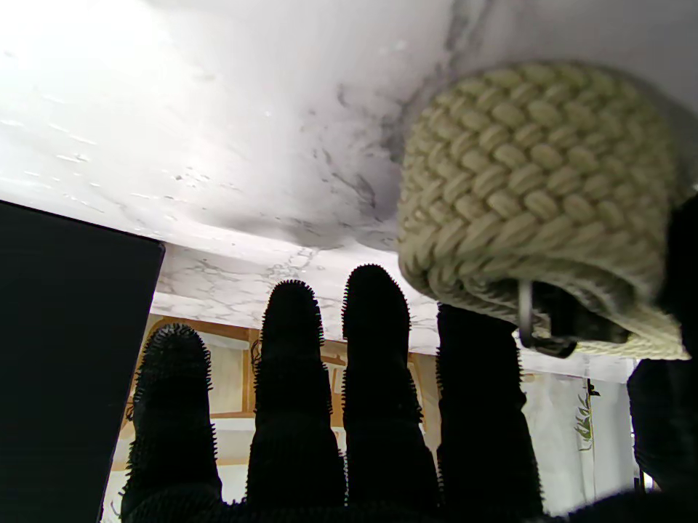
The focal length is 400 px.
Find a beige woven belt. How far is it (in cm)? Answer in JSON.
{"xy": [547, 187], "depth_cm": 5.9}
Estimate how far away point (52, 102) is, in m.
0.085
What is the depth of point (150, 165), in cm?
10.9
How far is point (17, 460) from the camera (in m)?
0.137
